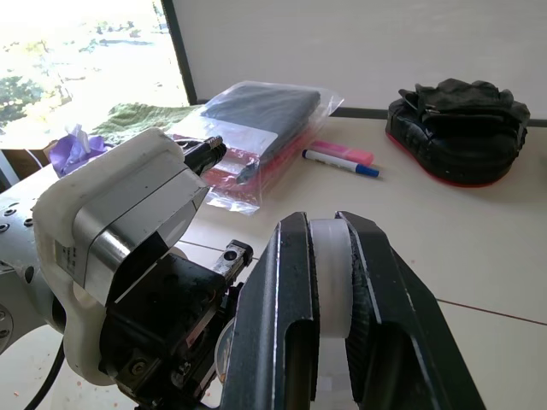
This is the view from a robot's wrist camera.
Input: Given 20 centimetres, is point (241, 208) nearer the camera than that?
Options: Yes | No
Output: No
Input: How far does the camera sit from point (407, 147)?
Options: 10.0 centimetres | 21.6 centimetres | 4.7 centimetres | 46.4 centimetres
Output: 46.4 centimetres
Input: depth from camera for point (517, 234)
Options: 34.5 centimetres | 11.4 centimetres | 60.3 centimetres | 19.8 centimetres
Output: 34.5 centimetres
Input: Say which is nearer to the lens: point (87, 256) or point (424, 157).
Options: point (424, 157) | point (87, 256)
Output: point (87, 256)
